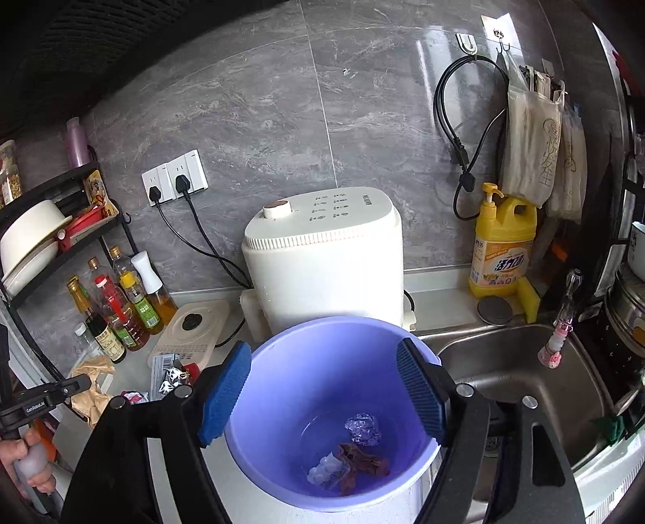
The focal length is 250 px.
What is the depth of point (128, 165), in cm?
42.2
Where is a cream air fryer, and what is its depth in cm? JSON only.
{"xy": [321, 253], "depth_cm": 24.9}
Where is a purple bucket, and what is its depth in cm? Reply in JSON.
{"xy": [323, 372], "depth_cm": 29.1}
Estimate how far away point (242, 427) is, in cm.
18.6
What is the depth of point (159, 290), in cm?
54.8
